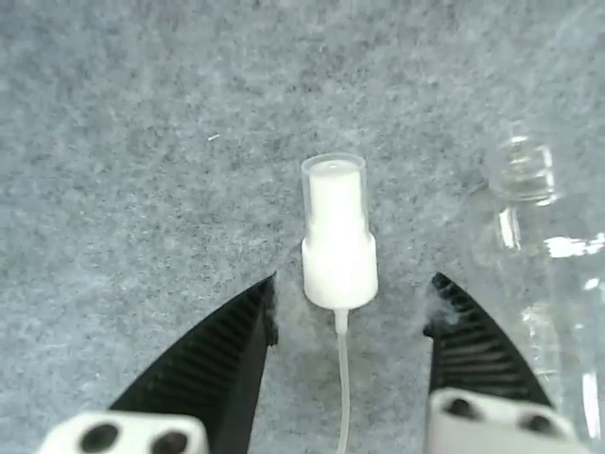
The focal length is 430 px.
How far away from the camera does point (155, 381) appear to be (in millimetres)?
89

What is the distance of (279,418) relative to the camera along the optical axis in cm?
18.1

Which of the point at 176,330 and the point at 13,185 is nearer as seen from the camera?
the point at 13,185

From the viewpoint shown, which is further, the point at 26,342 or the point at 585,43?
the point at 26,342

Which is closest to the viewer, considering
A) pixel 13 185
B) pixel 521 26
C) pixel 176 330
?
pixel 521 26

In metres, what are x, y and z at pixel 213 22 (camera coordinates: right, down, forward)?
(-0.023, -0.052, 0.108)

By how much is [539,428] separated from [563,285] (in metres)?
0.094

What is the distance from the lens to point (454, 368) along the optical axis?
88 millimetres

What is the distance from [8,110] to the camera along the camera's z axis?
119mm

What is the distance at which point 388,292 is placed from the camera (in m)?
0.150

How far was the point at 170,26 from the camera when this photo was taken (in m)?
0.109

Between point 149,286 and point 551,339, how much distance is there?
148 mm

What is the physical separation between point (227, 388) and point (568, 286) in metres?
0.123

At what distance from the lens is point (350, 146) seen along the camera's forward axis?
0.407 feet

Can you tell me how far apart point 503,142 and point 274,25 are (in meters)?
0.072

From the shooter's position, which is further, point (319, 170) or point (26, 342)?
point (26, 342)

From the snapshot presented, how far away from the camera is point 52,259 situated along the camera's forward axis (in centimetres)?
14.2

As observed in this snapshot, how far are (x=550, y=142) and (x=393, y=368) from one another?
0.097 m

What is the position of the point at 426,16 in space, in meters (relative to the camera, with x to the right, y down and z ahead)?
(0.031, -0.053, 0.108)

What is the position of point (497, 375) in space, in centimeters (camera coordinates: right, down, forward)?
(3.9, 2.9, 8.5)

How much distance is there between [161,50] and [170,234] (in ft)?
0.181

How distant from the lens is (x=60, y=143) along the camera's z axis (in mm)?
123

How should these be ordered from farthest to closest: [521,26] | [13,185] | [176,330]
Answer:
[176,330] → [13,185] → [521,26]
